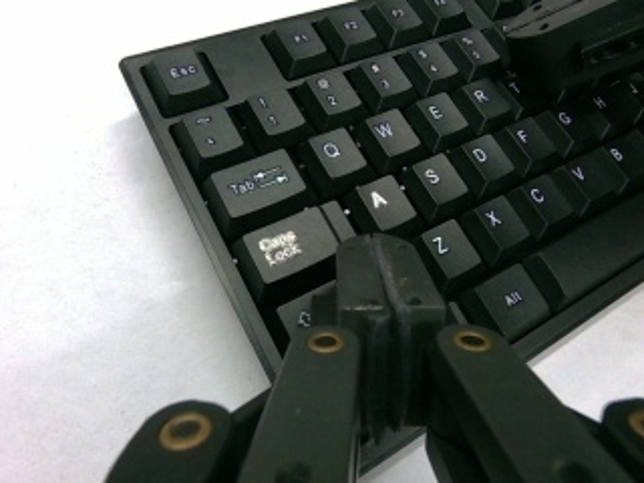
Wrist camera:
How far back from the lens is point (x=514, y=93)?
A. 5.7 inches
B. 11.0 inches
A
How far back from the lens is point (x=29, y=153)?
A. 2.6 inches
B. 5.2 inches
B
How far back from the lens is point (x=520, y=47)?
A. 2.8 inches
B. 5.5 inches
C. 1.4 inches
B
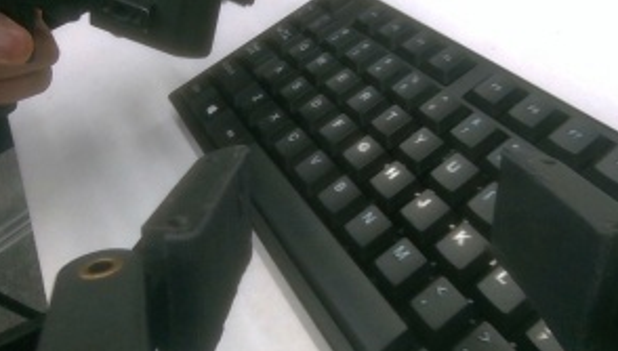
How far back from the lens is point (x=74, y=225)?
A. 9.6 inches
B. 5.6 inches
A
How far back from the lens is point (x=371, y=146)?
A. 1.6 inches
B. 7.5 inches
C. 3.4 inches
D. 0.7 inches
B
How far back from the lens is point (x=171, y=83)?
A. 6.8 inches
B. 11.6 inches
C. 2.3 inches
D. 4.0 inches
B
